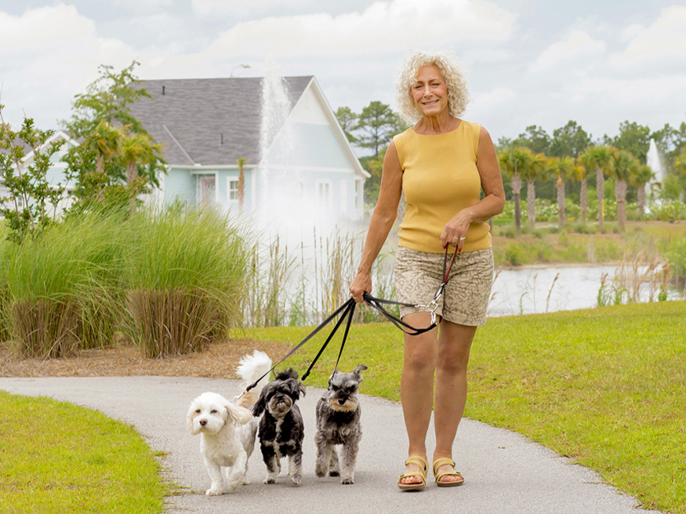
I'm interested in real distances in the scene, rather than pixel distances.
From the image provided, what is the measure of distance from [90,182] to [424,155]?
9.55m

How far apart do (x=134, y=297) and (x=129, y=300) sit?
0.45 feet

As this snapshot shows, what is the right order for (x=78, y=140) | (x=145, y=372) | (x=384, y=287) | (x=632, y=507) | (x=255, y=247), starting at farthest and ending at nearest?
(x=78, y=140), (x=384, y=287), (x=255, y=247), (x=145, y=372), (x=632, y=507)

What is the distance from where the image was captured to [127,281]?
10654 mm

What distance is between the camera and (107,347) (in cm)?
1104

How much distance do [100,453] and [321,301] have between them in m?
9.05

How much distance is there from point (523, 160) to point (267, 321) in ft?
148

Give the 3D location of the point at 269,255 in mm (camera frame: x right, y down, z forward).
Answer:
(-1201, -19, 14311)

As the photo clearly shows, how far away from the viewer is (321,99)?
1429 inches

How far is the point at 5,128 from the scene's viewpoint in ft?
40.4

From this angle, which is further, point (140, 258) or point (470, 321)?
point (140, 258)

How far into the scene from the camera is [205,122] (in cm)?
3635

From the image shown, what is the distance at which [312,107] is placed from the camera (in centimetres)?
3641

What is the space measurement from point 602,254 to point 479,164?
40523 mm

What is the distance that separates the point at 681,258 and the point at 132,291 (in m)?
20.2

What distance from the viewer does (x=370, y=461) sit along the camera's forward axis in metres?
5.80

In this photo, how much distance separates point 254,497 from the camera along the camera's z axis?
4.97 metres

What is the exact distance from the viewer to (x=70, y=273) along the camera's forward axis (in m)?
10.5

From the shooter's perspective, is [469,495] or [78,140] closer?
[469,495]

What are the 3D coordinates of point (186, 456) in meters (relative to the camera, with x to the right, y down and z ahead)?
(-1.07, 1.36, 5.99)

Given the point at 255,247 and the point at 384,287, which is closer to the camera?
the point at 255,247

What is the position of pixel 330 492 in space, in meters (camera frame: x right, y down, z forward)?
(-0.07, 1.35, 5.02)

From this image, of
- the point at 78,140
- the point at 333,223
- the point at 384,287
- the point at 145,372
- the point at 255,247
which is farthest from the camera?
the point at 333,223
